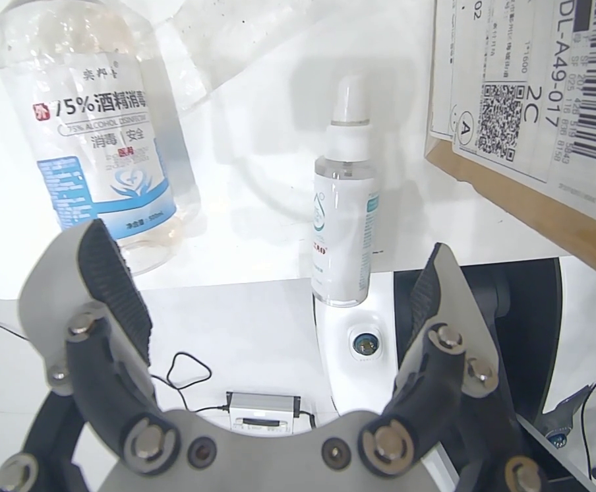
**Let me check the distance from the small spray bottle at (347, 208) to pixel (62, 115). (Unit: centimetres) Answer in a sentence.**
The real-world distance between the small spray bottle at (347, 208) and pixel (62, 115) is approximately 15.1 centimetres.

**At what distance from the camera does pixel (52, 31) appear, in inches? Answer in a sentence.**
The z-distance from the camera to pixel (52, 31) is 4.7 inches.

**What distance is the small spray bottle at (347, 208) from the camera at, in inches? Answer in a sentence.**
From the viewpoint of this photo, the small spray bottle at (347, 208) is 7.1 inches away.

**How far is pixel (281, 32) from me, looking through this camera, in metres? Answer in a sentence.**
From where the picture was taken, pixel (281, 32) is about 0.168 metres away.

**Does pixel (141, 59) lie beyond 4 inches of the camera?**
Yes

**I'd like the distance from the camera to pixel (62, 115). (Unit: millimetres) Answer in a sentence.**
Along the camera's viewing axis, pixel (62, 115) is 131 millimetres out.

